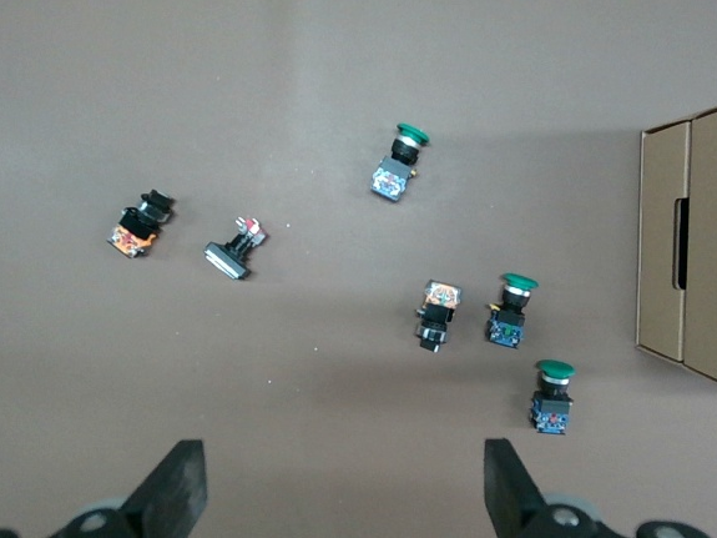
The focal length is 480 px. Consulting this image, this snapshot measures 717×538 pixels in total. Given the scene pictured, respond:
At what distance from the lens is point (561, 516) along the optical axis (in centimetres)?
10.2

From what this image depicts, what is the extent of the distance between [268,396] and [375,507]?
18.8 cm

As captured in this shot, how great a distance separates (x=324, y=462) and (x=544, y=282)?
33.5 cm

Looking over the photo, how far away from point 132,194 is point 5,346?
0.783ft

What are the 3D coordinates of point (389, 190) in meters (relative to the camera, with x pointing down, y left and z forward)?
(-0.085, -0.034, 0.523)

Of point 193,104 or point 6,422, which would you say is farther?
point 6,422

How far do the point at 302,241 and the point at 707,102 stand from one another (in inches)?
18.80

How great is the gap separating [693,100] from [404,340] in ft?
1.37

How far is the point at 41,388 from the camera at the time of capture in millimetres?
580

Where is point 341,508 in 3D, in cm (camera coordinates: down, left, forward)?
(29.1, 2.1, 57.9)

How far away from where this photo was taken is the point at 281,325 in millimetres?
562

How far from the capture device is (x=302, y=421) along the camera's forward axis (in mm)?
571

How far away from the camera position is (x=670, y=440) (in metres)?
0.56

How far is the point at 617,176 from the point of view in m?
0.53

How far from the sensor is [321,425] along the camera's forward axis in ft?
1.87

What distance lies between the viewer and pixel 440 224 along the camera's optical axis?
1.789 feet

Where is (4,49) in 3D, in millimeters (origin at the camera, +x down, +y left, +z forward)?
(-242, 390, 548)

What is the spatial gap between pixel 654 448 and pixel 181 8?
743 millimetres

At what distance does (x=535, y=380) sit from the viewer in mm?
556

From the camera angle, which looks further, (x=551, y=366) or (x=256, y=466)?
(x=256, y=466)

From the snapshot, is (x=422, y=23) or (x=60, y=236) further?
(x=60, y=236)
